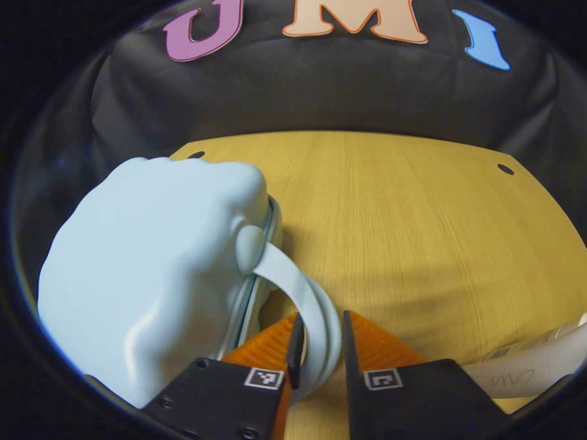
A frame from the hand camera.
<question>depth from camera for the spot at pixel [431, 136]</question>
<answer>The depth of the spot at pixel [431, 136] is 46.1 cm.</answer>
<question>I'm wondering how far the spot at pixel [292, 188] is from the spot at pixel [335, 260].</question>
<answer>As the crow flies, the spot at pixel [335, 260] to the spot at pixel [292, 188] is 16.3 cm.</answer>
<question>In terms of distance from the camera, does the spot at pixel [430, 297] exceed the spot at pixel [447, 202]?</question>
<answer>No</answer>
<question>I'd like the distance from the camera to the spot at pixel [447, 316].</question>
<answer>From the look of it, the spot at pixel [447, 316] is 15.2 cm from the camera.</answer>
